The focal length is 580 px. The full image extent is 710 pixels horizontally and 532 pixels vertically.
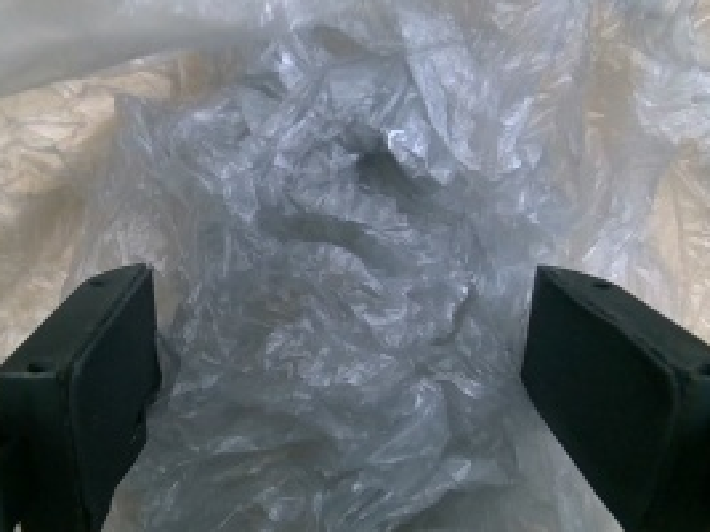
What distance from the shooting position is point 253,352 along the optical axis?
0.329ft

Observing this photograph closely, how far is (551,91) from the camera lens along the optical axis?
0.14 meters

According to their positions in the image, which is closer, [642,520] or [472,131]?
[642,520]

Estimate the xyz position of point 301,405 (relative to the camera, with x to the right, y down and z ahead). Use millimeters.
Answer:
(-9, 24, 96)

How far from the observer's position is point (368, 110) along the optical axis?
118mm

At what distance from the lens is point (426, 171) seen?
119 millimetres

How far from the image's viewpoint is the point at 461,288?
11.2 centimetres

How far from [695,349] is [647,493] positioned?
1.9 centimetres

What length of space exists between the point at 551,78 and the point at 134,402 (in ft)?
0.39

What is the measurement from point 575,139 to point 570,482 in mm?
78

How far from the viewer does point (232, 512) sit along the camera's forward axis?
94 mm

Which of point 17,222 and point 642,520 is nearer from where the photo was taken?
point 642,520

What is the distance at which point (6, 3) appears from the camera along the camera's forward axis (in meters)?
0.12

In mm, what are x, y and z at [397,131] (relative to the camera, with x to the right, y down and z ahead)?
(8, -27, 118)

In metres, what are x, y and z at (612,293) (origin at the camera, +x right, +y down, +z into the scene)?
(0.039, 0.004, 0.093)

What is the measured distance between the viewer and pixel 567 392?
9.4 cm

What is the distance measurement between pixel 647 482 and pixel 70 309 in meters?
0.08

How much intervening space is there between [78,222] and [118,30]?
0.04 m

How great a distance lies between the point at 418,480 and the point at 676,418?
43 millimetres

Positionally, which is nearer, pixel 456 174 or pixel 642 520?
pixel 642 520

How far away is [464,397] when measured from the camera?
106mm
